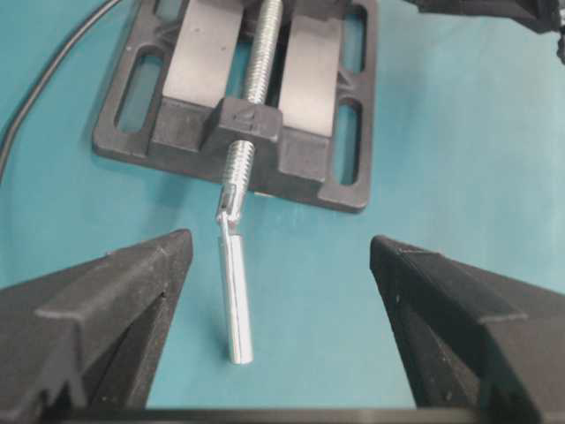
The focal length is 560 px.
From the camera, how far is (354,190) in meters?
0.33

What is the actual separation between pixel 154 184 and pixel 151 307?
0.17 m

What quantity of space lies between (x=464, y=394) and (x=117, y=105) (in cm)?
25.0

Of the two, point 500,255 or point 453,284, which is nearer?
point 453,284

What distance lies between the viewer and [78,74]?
1.069ft

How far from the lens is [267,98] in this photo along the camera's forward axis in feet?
1.17

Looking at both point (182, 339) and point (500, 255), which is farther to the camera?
point (500, 255)

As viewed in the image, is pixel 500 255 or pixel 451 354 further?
pixel 500 255

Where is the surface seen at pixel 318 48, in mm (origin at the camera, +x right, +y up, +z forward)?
(28, 101, 351)

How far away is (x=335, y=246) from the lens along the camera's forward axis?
316mm

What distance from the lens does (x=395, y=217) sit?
0.34 m

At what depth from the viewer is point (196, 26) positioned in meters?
0.34

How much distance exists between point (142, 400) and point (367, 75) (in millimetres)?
299

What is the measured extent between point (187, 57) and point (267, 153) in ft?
0.26

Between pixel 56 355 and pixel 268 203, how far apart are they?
0.768 ft

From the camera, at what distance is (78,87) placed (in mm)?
322

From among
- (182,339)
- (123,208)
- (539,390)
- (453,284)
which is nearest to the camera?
(539,390)

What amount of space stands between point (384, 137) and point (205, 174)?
125 millimetres

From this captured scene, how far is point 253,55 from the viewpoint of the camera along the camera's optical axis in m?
0.32

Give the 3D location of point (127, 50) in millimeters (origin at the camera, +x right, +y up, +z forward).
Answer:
(-87, 95, 335)

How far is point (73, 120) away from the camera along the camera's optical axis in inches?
12.22

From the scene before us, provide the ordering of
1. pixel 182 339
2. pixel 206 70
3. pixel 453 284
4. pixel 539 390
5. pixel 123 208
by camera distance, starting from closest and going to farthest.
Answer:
pixel 539 390 → pixel 453 284 → pixel 182 339 → pixel 123 208 → pixel 206 70

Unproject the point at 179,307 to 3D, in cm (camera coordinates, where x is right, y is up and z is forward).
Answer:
(-4.7, -4.8, 27.8)
